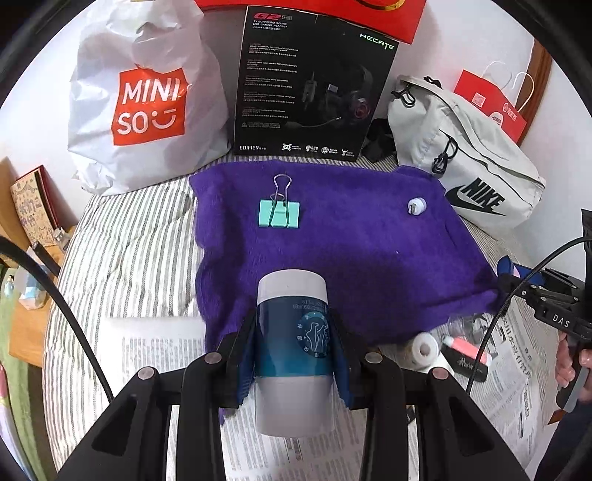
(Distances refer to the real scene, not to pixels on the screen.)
The distance separating point column 460, row 306 and point column 108, row 264 is roughly 36.2 cm.
The real-world distance between point column 130, row 255 and point column 271, row 203 is approximately 16.0 cm.
Point column 238, row 394 and point column 418, row 272 are 23.6 cm apart.
In camera coordinates, point column 235, row 117 has a depth of 26.4 cm.
Comparing point column 460, row 306 and point column 418, row 272, the smaller distance from the camera belongs to point column 460, row 306.
From the camera's viewpoint, the closer of point column 238, row 394 and point column 271, row 203 is point column 238, row 394.
Point column 130, row 255 appears at a camera distance of 19.4 cm.
